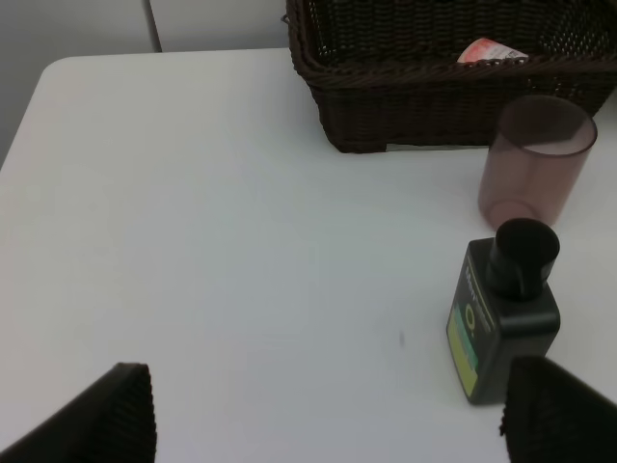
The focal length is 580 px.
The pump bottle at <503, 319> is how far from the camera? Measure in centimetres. 31.4 cm
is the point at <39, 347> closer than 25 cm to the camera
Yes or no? no
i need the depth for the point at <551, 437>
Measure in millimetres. 97 mm
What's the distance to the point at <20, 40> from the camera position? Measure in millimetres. 702 mm
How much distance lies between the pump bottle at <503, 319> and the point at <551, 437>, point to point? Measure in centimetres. 22.7 cm
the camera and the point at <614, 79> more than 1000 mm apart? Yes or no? no
